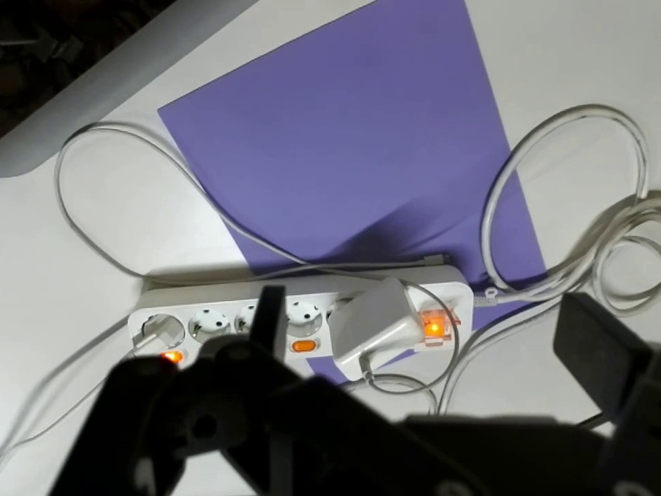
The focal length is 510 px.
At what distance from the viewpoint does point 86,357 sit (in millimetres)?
514

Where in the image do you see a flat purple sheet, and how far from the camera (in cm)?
[362, 137], 43.4 cm

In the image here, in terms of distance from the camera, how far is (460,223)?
47.4 cm

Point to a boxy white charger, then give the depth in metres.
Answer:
(375,317), 0.404 metres

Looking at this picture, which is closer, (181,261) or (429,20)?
(429,20)

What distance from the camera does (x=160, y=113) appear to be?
417 millimetres

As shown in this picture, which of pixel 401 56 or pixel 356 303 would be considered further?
pixel 356 303

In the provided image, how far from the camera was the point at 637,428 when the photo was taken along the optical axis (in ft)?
0.281

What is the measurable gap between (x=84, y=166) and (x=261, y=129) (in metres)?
0.156

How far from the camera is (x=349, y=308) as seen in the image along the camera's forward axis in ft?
1.443

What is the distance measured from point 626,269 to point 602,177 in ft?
0.340

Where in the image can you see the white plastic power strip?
(299, 292)

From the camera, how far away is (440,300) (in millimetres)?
456

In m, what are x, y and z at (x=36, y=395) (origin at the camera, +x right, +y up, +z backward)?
(-0.309, -0.155, -0.530)

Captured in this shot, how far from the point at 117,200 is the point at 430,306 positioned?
292 millimetres

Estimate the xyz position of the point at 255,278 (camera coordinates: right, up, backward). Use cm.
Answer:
(-7.2, -2.9, -48.0)

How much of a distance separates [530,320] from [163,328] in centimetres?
35.9

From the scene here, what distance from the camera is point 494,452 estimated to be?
0.088 m

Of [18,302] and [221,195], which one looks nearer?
[221,195]

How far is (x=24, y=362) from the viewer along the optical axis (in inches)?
20.18
